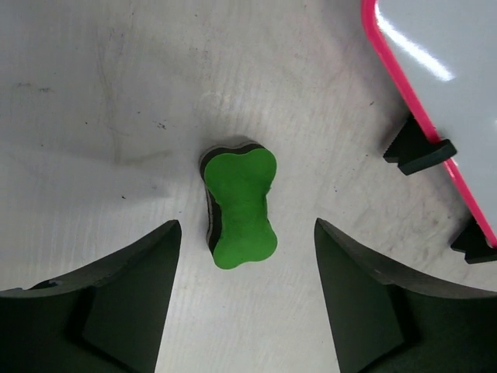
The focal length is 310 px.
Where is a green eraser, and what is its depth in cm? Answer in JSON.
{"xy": [237, 174], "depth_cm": 16.6}
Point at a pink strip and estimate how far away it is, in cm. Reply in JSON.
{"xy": [370, 23], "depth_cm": 13.5}
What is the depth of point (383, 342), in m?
0.08
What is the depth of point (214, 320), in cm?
22.0
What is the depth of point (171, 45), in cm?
13.9
